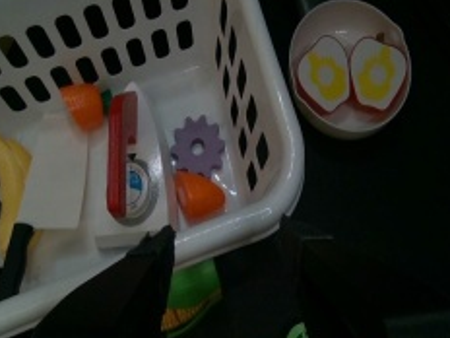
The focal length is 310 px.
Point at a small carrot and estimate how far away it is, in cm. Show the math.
Location: (84, 100)
Endpoints: (69, 111), (102, 100)
Size in the image = √((102 − 69)² + (111 − 100)²) = 35 px
Physical size ≈ 3.2 cm
Depth = focal length × physical size ÷ size in the image = 310 × 3.2 ÷ 35 = 28.3 cm
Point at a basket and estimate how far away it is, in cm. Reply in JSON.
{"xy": [255, 88], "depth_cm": 22.3}
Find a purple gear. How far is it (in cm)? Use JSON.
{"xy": [200, 142], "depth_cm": 30.7}
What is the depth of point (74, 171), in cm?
29.5
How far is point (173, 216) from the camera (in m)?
0.282
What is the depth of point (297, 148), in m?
0.189
